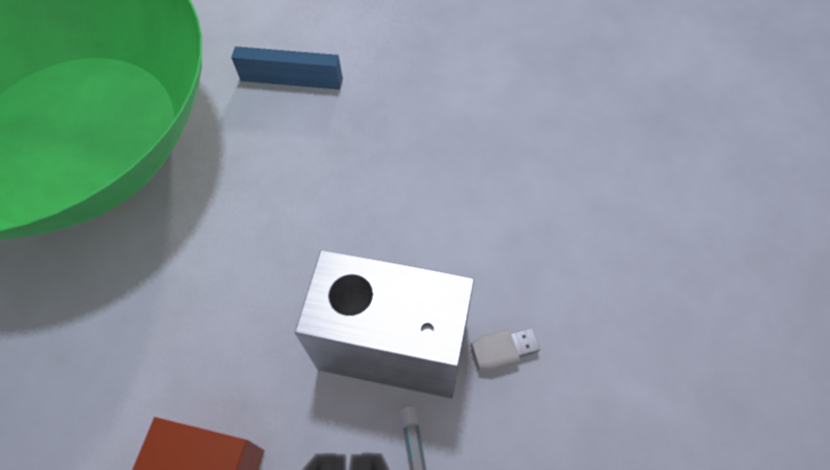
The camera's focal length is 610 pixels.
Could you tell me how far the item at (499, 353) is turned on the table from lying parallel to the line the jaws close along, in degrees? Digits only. 15
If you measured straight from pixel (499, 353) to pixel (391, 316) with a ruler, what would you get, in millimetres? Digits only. 72
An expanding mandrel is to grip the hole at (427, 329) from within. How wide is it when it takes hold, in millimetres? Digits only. 6
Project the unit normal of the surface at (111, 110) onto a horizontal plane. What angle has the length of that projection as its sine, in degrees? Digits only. 0
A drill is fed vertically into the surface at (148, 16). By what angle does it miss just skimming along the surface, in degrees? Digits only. 32
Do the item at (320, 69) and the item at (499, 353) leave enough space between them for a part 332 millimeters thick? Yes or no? no
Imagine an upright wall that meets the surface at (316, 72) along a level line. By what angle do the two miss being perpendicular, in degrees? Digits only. 90
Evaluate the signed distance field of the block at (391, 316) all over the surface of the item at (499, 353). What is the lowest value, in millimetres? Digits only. 4
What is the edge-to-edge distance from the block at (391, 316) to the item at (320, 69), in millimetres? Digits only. 144
